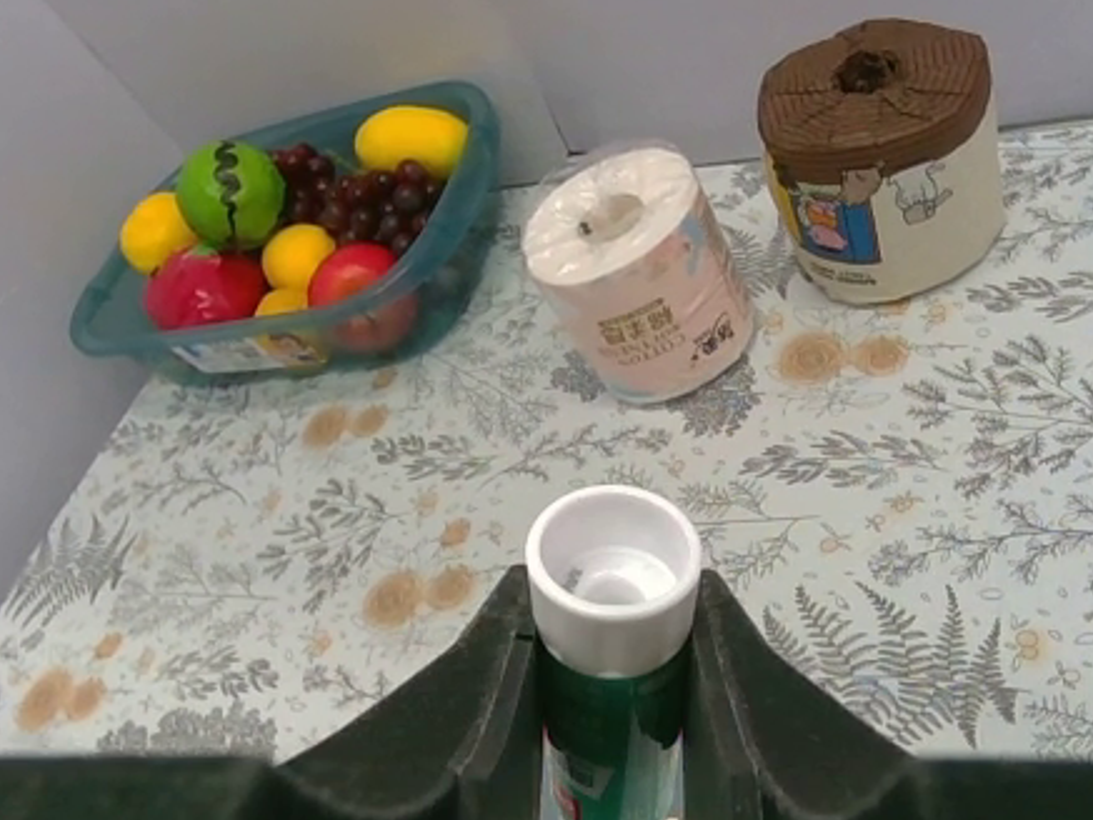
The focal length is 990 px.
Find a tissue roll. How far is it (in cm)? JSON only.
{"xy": [624, 248], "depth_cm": 52.0}
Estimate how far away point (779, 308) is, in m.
0.608
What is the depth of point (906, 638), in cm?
45.5
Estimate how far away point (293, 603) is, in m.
0.626
